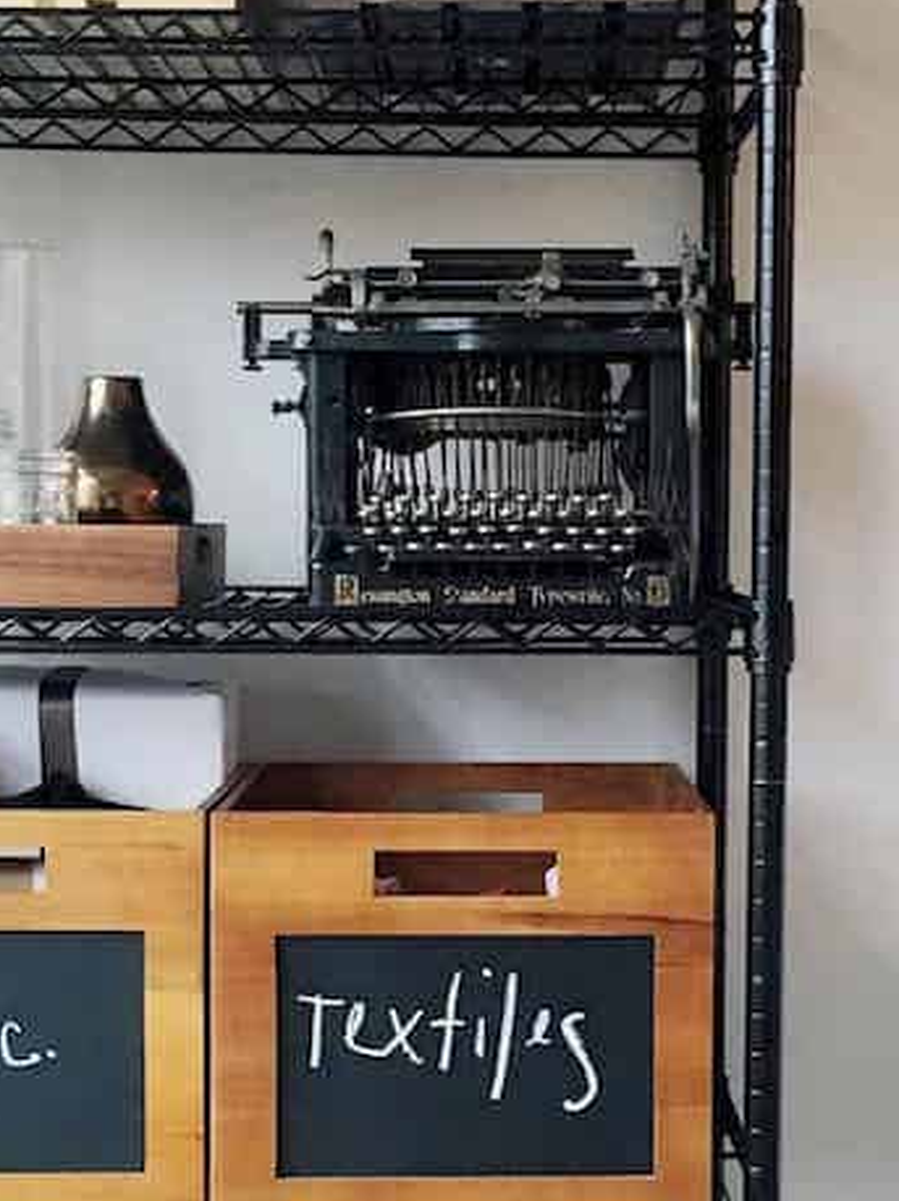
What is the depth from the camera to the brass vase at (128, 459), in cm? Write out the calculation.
Edges: (128, 374), (128, 524)
Actual size parallel to the image plane ~ 10.9 cm
Apparent size = 524 - 374 = 150 px
Focal length ~ 2260 px
Depth = focal length * actual size / apparent size = 2260 * 10.9 / 150 = 164.2 cm
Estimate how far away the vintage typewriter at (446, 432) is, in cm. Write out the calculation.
Edges: (240, 356), (710, 356)
Actual size parallel to the image plane ~ 31.6 cm
Apparent size = 710 - 240 = 470 px
Depth = focal length * actual size / apparent size = 2260 * 31.6 / 470 = 151.9 cm
